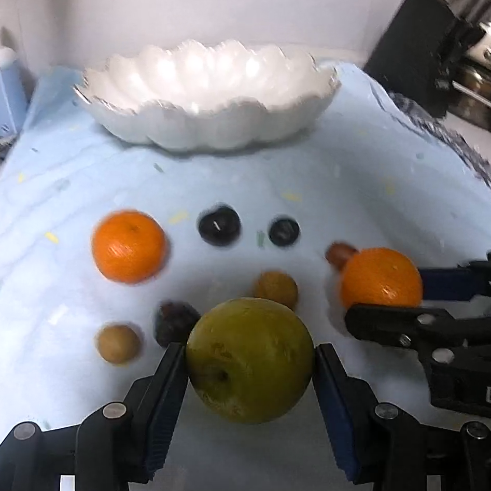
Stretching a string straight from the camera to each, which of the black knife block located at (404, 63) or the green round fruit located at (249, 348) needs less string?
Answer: The green round fruit
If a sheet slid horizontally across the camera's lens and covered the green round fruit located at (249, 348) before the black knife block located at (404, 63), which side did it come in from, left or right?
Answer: Left
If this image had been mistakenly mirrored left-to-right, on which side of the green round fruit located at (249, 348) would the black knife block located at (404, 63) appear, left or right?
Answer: Left
